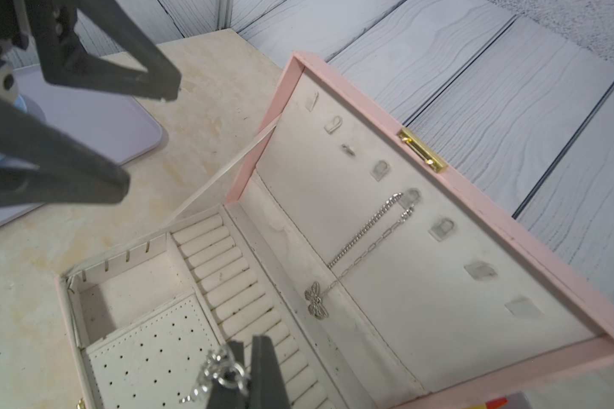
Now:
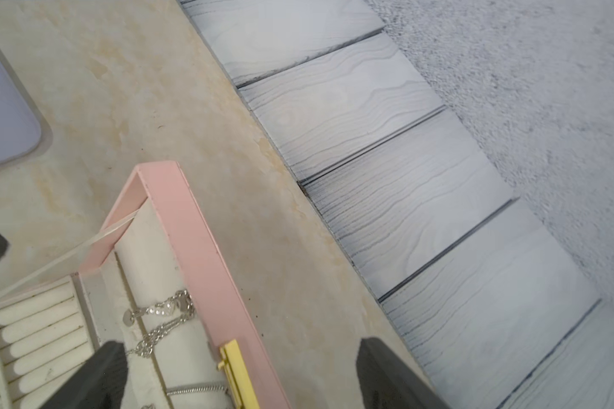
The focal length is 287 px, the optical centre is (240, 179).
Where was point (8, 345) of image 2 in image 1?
[188, 257]
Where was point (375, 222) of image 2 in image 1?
[471, 153]
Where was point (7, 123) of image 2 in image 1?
[137, 129]
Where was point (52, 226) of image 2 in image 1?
[183, 195]
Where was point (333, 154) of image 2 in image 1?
[409, 103]
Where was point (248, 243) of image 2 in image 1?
hidden
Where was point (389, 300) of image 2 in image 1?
hidden
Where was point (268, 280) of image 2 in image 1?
hidden
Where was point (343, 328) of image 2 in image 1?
hidden
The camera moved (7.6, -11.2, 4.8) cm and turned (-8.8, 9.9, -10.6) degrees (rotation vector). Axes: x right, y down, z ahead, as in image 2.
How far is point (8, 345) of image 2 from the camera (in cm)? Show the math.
Match in image 1: (188, 257)
Lens distortion: small, but non-square pixels can throw off triangulation
Depth ≈ 23.7 cm
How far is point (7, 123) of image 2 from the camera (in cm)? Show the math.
Match in image 1: (137, 129)
Lens distortion: small
Corrected for the turn = (137, 129) rotated by (8.8, -9.9, 10.6) degrees = (87, 50)
Disparity in x = 87 - 7 = 80 px
Pixels from centre = 87 - 240 = -153 px
Depth = (focal length * move right - pixels from centre * move ahead) / disparity = (287 * 7.6 - (-153) * 4.8) / 80 = (2181.2 - (-734.4)) / 80 = 2915.6 / 80 = 36.4 cm
